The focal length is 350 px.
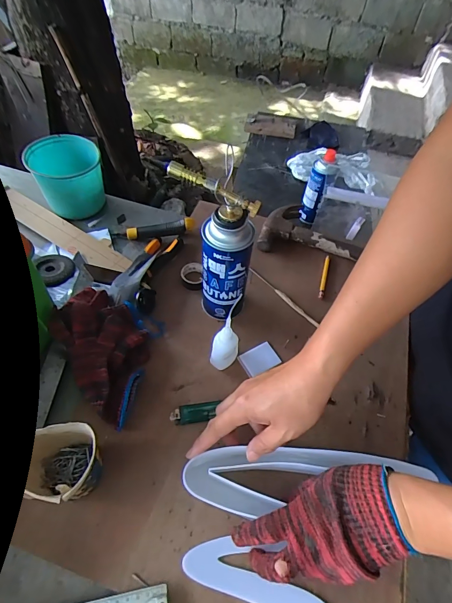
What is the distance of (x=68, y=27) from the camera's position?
1110mm

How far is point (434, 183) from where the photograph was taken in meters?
0.301

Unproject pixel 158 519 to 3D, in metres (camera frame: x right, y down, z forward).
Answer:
(-0.075, 0.244, 0.390)

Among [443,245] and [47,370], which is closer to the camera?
[443,245]

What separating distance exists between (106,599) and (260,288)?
430 millimetres

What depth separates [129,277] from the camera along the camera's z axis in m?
0.559

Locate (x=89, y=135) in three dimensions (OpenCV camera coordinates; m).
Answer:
(-0.532, -0.645, 1.354)

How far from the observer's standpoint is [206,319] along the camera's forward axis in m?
0.543

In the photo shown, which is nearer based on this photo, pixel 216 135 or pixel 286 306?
pixel 286 306

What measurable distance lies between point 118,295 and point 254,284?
0.219 m

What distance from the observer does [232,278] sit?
0.464 meters

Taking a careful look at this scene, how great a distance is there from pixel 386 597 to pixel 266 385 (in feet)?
0.824

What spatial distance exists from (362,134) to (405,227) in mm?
1132

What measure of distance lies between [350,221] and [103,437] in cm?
60.1

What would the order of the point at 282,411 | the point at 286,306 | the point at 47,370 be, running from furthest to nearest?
the point at 286,306
the point at 47,370
the point at 282,411

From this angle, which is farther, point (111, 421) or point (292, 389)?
point (111, 421)

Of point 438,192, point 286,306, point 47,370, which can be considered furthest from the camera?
point 286,306

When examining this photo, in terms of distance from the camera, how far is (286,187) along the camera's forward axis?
1060mm

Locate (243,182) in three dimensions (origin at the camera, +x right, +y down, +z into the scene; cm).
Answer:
(5.1, -34.7, 101.8)

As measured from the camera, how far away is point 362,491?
331 millimetres

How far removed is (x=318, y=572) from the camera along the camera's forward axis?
337mm

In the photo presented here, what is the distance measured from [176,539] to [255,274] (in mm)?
387

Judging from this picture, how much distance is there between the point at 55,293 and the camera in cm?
55.1
